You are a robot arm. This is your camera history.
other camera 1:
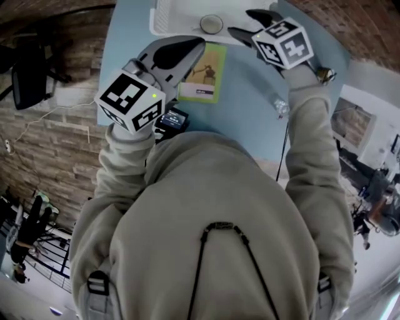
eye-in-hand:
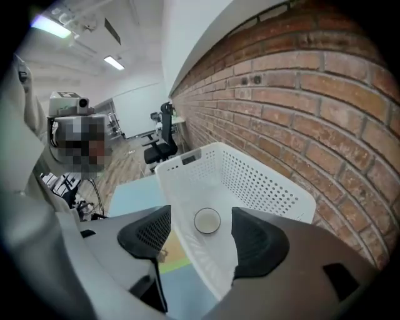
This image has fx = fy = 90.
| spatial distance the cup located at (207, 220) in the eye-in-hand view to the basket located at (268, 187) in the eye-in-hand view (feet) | 0.8 |
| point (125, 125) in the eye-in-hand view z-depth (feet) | 10.5 |
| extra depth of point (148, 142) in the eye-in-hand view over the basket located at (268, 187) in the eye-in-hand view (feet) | 2.9 |
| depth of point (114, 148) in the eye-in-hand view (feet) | 10.3 |
